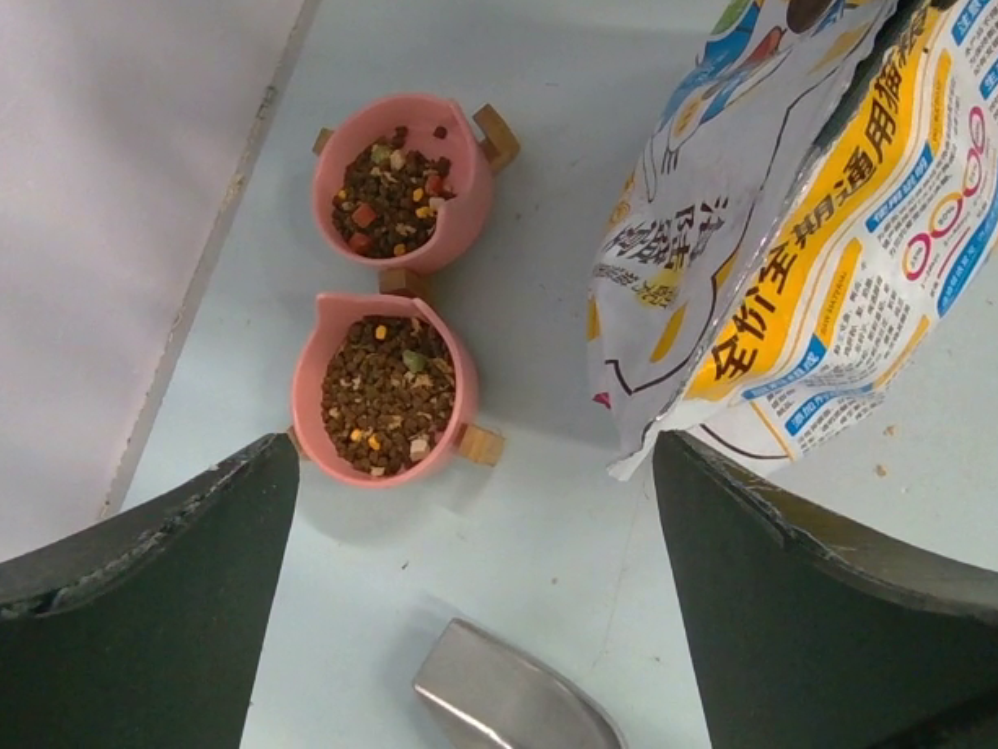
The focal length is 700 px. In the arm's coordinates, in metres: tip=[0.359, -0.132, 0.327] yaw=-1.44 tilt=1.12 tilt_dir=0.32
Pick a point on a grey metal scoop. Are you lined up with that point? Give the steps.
Grey metal scoop: at (502, 700)
Going straight down, the gripper lands at: (659, 492)
Offset right in the image ≈ -0.099 m
Offset up in the image ≈ -0.126 m
Image right, in the arm's axes = (cos(yaw), sin(yaw)) = (cos(-1.44), sin(-1.44)) = (0.130, -0.991)
Image up, in the arm's axes = (-sin(yaw), cos(yaw)) = (0.991, 0.130)
Move = offset right × image right + offset up × image up = -0.099 × (0.130, -0.991) + (-0.126) × (0.991, 0.130) = (-0.138, 0.082) m
New position = tip + move = (0.359, -0.132) + (-0.138, 0.082) = (0.221, -0.050) m
Distance to move = √((-0.138)² + 0.082²) = 0.161 m
Lined up (within 0.02 m)? 0.161 ≥ 0.02, so no
